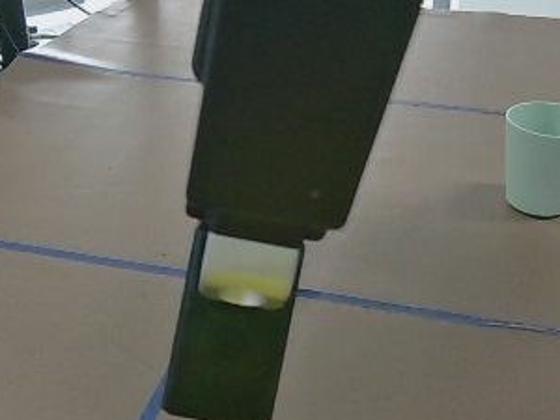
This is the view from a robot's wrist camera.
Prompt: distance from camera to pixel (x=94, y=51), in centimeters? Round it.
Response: 113 cm

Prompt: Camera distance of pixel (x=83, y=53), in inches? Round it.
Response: 44 in

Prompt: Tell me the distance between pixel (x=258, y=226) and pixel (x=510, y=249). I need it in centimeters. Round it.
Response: 57 cm

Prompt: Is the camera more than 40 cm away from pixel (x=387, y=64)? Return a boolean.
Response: false

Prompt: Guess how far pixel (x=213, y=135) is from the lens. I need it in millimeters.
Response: 177 mm

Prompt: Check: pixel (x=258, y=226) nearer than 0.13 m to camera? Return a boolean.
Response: false

